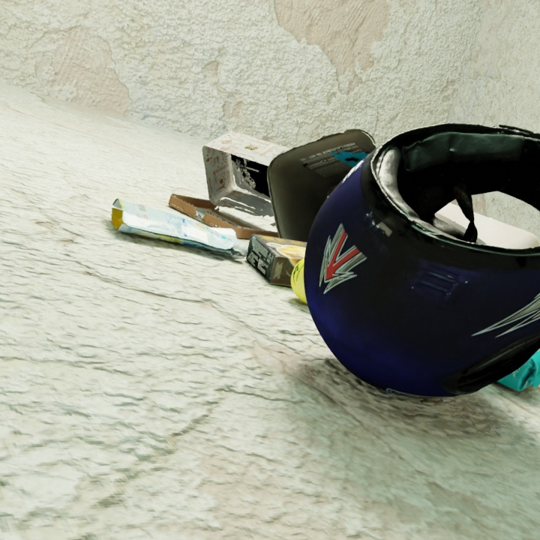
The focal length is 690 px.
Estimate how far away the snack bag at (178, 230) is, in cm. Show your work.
Edges: (111, 213), (240, 245)
True span ≈ 19.0 cm
Span in the image = √((240 - 111)² + (245 - 213)²) = 133 px
Distance from the camera = focal length × true span / span in the image = 690 × 19.0 / 133 = 98.6 cm
